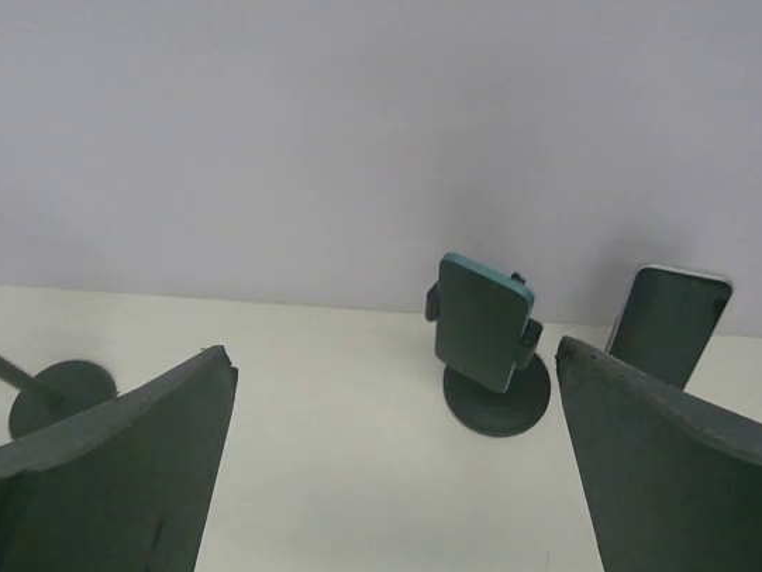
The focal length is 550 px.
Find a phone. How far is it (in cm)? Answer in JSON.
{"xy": [666, 323], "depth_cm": 44.2}
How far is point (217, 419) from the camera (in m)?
0.13
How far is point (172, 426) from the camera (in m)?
0.11
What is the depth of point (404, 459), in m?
0.55
